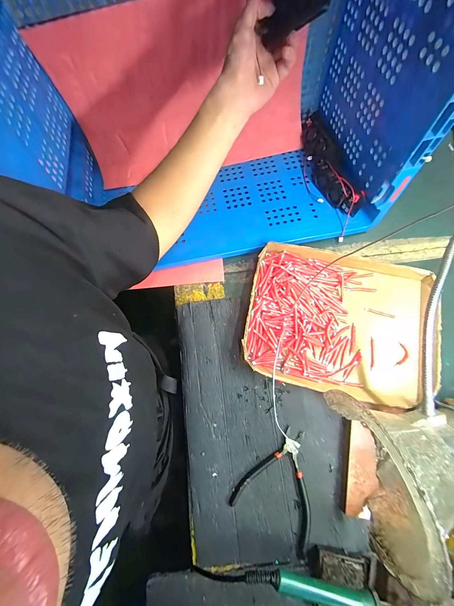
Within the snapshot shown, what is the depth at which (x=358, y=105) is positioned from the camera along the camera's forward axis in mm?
447

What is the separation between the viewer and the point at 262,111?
0.553 m

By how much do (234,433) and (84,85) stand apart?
661mm

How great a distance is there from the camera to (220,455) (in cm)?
42.2

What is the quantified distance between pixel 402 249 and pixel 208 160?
1.364ft

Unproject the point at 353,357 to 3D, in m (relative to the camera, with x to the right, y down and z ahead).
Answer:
(0.220, 0.095, 0.455)

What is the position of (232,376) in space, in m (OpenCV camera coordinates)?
(0.010, 0.128, 0.458)

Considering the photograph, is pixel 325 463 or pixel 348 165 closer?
pixel 325 463

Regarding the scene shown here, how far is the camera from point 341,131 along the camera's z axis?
0.513m

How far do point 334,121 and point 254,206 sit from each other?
0.757ft

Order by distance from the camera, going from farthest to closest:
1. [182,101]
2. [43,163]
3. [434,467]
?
[182,101] → [43,163] → [434,467]

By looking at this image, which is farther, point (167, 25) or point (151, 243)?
point (167, 25)

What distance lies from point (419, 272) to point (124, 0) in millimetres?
643

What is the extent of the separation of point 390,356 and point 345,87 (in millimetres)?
491

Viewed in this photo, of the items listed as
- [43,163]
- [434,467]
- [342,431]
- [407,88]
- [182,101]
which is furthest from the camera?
[182,101]

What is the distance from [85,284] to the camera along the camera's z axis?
0.795 feet

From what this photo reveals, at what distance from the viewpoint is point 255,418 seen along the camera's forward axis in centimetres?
44.0

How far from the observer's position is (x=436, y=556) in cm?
24.0

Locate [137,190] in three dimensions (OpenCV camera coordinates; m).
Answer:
(-0.129, -0.162, 0.377)

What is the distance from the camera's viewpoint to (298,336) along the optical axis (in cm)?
45.8

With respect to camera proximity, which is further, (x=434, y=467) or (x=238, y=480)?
(x=238, y=480)

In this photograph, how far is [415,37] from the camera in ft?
1.063

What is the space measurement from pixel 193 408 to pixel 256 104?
0.476 meters
